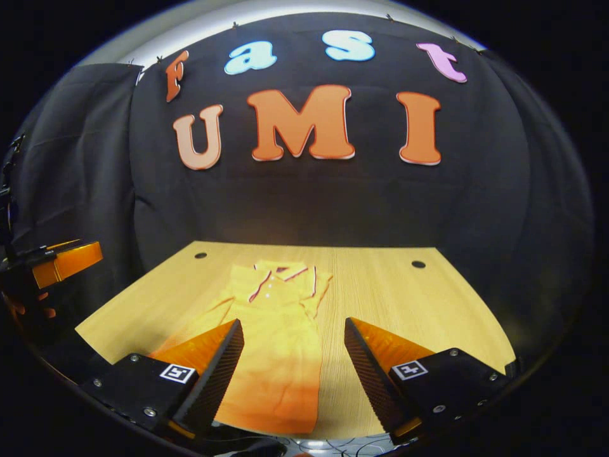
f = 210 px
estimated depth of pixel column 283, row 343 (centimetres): 32.2
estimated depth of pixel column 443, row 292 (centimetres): 43.6
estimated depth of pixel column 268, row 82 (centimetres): 54.8
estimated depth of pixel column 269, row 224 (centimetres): 80.3
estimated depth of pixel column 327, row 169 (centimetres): 67.0
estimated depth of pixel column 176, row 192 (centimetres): 78.8
